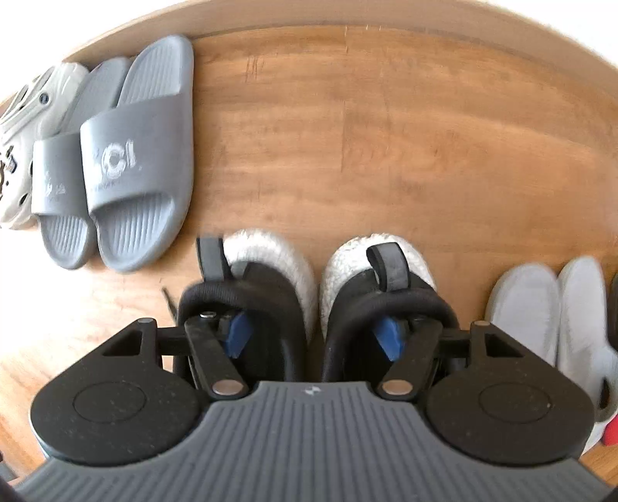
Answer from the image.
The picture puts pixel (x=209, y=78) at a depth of 26 cm.
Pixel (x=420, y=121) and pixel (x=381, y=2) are 13 cm apart.
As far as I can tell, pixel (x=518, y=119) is 22 cm from the camera.
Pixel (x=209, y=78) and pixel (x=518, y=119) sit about 33 cm from each other.
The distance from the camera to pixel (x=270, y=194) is 23 cm.
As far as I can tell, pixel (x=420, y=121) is 23 cm from the camera.
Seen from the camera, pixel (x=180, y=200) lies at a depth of 22 cm.
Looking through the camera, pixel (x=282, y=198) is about 23 cm away.
